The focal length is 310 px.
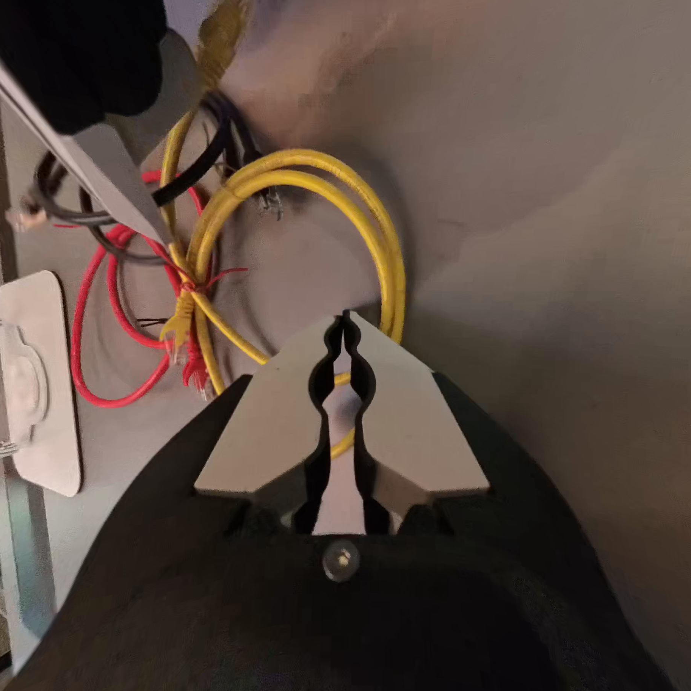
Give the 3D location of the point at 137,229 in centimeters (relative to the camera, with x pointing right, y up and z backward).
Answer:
(-9.6, 5.3, -14.1)

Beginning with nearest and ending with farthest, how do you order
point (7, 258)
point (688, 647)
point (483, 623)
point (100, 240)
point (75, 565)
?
point (483, 623), point (688, 647), point (100, 240), point (75, 565), point (7, 258)

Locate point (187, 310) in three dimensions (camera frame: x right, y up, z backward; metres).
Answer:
(-0.091, 0.020, -0.178)

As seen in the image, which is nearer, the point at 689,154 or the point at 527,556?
the point at 527,556

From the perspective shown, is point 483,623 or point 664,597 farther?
point 664,597

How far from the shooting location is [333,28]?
14.8 centimetres

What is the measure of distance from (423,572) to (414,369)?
0.058 m

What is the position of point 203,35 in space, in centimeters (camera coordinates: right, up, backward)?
(-5.9, 12.9, -12.9)

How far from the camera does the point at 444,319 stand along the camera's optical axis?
13.3cm

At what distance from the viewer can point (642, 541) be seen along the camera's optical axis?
106 mm

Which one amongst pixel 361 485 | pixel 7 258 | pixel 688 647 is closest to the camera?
pixel 361 485

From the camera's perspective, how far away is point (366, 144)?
0.144 metres

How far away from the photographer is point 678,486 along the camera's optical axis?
101 millimetres

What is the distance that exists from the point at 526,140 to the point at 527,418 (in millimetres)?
106

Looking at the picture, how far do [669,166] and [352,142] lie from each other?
0.388ft

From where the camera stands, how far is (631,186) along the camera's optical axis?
102 mm

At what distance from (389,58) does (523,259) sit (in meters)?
0.107

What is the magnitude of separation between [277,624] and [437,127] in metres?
0.164

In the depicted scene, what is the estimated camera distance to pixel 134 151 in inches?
4.62

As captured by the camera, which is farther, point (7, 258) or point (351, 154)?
point (7, 258)

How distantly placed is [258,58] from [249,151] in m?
0.056

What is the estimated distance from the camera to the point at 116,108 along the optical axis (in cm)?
10.5

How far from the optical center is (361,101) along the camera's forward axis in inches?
5.67
